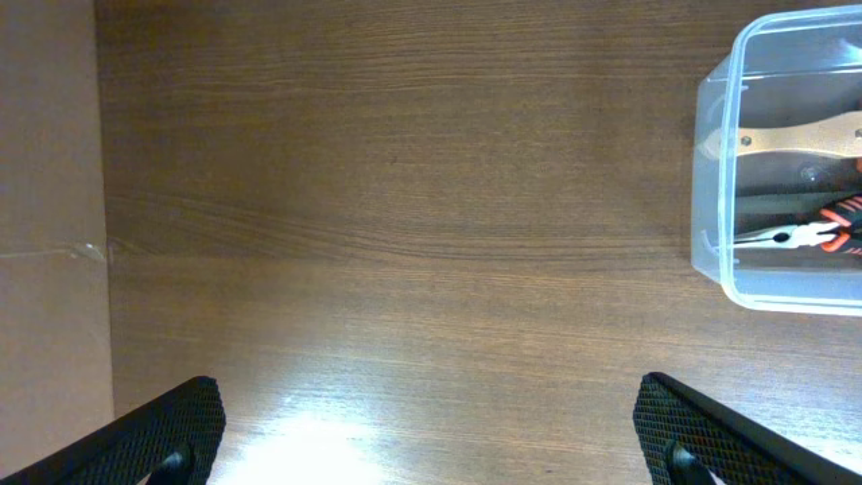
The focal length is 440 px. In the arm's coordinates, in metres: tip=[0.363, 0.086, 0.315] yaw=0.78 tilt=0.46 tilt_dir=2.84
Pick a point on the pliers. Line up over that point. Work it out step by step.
Pliers: pixel (827, 233)
Going straight down, the gripper lands at: (511, 264)
Error right in the picture ≈ 0.245 m
Error up in the picture ≈ 0.033 m
Picture right, in the arm's axes = (cos(yaw), sin(yaw)) = (cos(0.78), sin(0.78)) = (0.711, 0.703)
Picture up, in the arm's axes = (-sin(yaw), cos(yaw)) = (-0.703, 0.711)
Move = error right * picture right + error up * picture up = 0.245 * (0.711, 0.703) + 0.033 * (-0.703, 0.711) = (0.151, 0.196) m
Target = tip + move = (0.363, 0.086) + (0.151, 0.196) = (0.514, 0.282) m
Distance to move = sqrt(0.151^2 + 0.196^2) = 0.247 m
Lined up to begin with (within 0.02 m)? 0.247 >= 0.02, so no
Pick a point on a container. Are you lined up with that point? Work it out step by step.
Container: pixel (785, 82)
Going straight down, the gripper lands at: (511, 264)
Error right in the picture ≈ 0.218 m
Error up in the picture ≈ 0.155 m
Picture right, in the arm's axes = (cos(yaw), sin(yaw)) = (cos(0.78), sin(0.78)) = (0.711, 0.703)
Picture up, in the arm's axes = (-sin(yaw), cos(yaw)) = (-0.703, 0.711)
Move = error right * picture right + error up * picture up = 0.218 * (0.711, 0.703) + 0.155 * (-0.703, 0.711) = (0.046, 0.263) m
Target = tip + move = (0.363, 0.086) + (0.046, 0.263) = (0.409, 0.349) m
Distance to move = sqrt(0.046^2 + 0.263^2) = 0.267 m
Lined up (within 0.02 m)? 0.267 >= 0.02, so no
